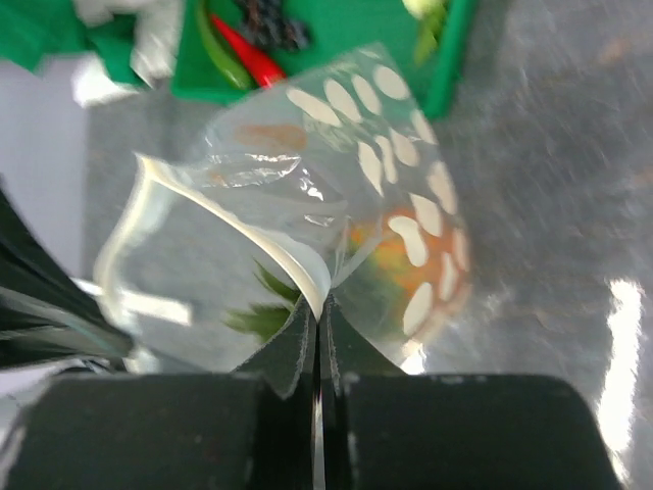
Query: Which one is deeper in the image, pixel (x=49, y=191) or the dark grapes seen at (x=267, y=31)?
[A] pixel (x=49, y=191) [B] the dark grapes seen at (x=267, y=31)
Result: A
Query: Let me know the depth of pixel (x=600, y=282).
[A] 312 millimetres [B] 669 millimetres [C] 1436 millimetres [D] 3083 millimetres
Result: A
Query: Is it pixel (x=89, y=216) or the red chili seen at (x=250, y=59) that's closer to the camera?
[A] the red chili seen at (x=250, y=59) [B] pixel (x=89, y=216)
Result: A
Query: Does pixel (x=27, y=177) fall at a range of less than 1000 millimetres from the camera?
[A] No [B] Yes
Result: B
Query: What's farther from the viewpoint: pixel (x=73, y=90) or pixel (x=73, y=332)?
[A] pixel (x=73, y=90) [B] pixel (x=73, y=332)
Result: A
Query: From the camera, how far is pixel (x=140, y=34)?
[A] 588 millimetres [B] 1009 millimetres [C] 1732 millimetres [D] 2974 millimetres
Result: A
